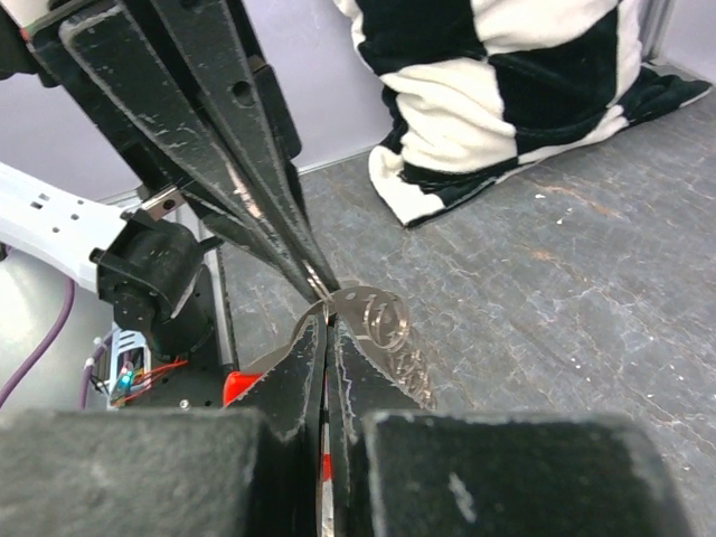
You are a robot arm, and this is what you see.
The spot at (346, 344) lies at roughly 4.5 inches from the camera.
The estimated depth of the spot at (167, 69) from the camera is 6.1 inches.
Seen from the camera, the spot at (448, 85) lies at a depth of 20.9 inches.
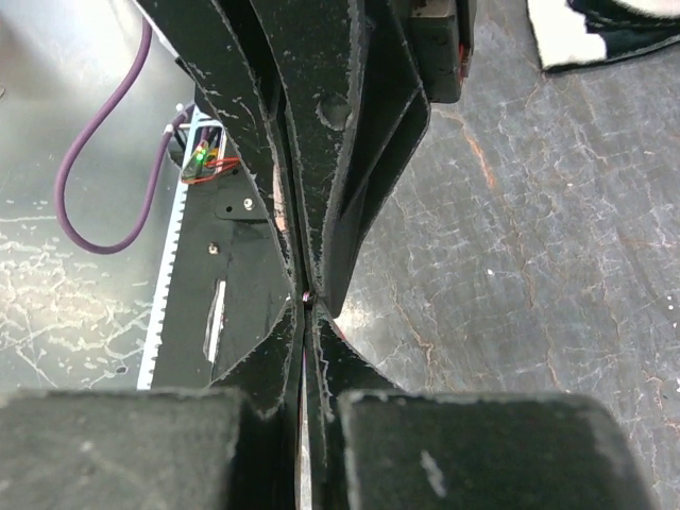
The spot at (307, 232) lies at roughly 5.3 inches from the camera.
The estimated depth of the spot at (415, 199) from the camera is 16.4 inches.
Seen from the camera, the spot at (323, 190) lies at a depth of 4.8 inches.
